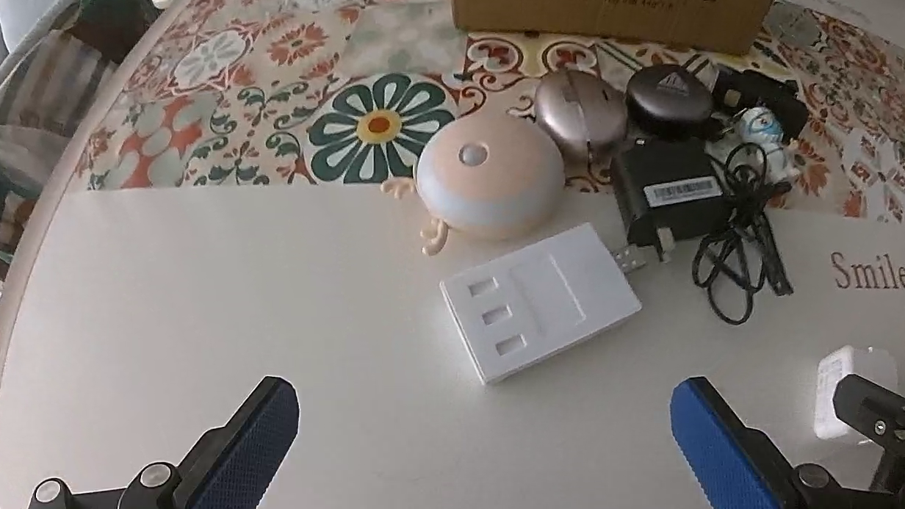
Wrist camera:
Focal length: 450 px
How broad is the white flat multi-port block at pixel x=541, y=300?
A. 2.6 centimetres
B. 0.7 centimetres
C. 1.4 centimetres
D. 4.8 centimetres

D.

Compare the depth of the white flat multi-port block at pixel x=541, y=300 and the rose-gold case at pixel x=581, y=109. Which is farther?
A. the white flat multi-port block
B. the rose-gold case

B.

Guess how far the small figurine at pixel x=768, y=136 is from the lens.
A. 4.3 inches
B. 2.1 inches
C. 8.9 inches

C.

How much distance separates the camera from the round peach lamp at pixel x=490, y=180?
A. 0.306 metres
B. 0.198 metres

B.

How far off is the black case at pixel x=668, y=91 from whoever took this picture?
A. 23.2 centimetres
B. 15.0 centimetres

A.

